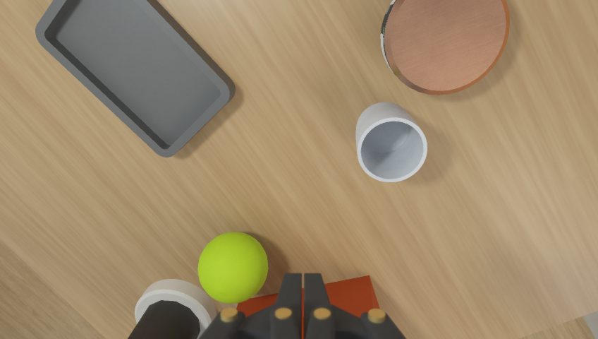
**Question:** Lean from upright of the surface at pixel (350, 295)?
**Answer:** roughly 0°

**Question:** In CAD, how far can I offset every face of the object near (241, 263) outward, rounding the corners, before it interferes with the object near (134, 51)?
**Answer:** roughly 8.7 cm

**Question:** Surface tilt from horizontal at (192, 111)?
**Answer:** roughly 0°

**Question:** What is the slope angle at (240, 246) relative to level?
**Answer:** roughly 76°

